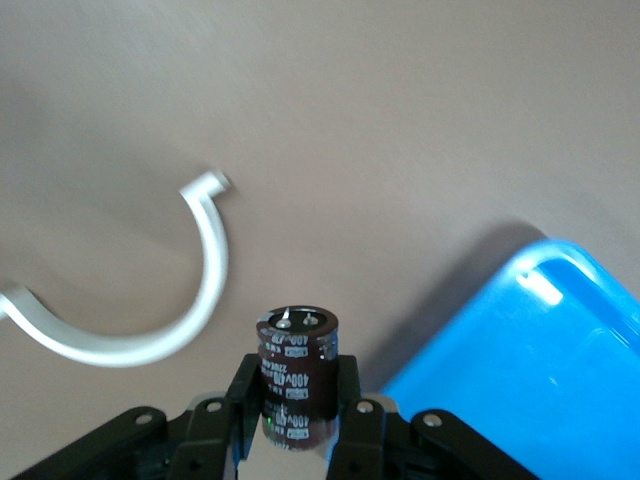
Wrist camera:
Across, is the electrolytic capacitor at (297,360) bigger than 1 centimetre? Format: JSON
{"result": true}

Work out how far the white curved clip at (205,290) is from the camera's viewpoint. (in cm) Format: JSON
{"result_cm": 27.2}

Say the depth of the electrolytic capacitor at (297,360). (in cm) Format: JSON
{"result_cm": 13.0}

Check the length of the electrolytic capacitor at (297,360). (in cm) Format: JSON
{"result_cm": 5.1}

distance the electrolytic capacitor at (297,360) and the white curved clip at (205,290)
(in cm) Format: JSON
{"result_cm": 16.0}

